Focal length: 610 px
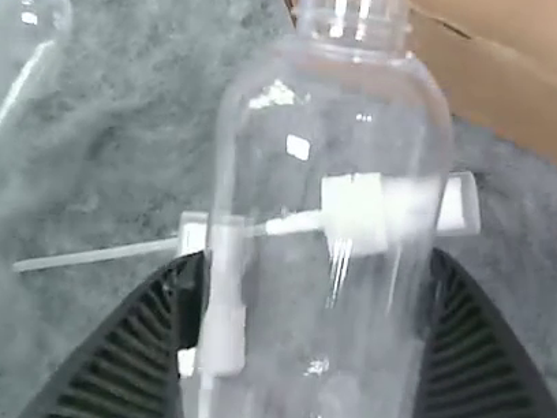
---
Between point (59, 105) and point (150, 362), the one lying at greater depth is point (59, 105).
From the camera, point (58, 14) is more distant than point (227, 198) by 8.3 cm.
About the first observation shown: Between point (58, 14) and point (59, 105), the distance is 3.2 cm.
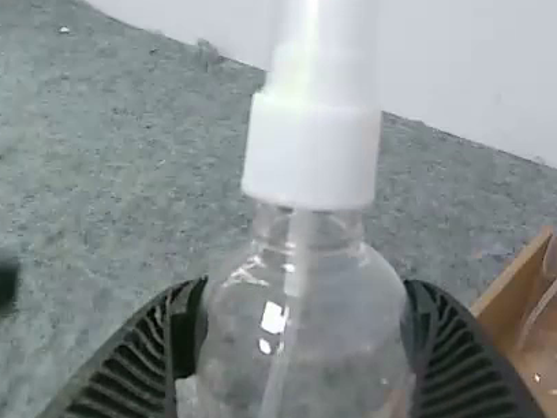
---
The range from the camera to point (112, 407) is 9.3 cm.
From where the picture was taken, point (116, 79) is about 59.7 cm away.
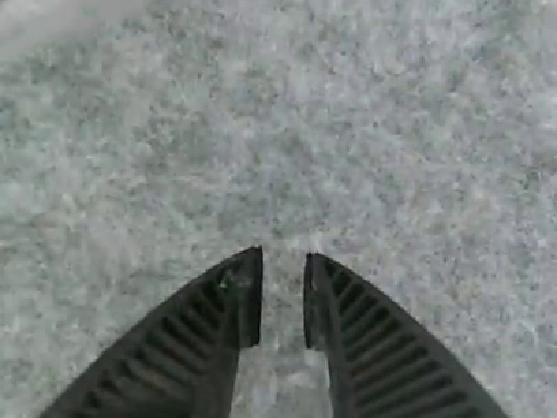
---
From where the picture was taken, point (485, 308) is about 14.2 cm away.
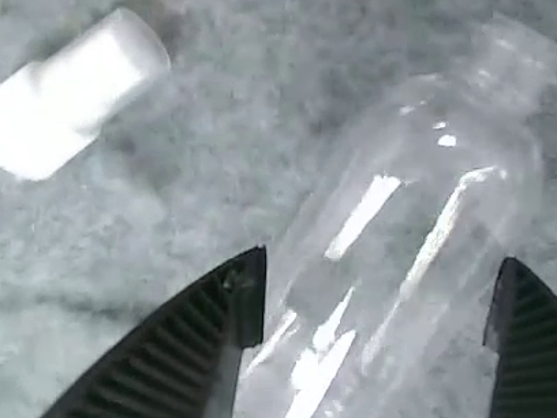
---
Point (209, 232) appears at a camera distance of 16.6 cm.
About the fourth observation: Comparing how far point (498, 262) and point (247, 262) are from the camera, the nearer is point (247, 262).
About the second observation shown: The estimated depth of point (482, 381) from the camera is 9.4 cm.
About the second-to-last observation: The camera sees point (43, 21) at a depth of 13.5 cm.
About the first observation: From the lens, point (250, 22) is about 19.4 cm away.
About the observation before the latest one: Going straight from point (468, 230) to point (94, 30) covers 9.5 cm.
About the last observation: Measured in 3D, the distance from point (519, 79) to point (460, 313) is 6.1 cm.
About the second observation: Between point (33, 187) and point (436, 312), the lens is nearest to point (436, 312).
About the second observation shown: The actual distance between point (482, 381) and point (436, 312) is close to 2.0 cm.
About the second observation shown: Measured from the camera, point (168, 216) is 48.1 cm away.
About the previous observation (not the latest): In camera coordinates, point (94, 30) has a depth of 13.5 cm.
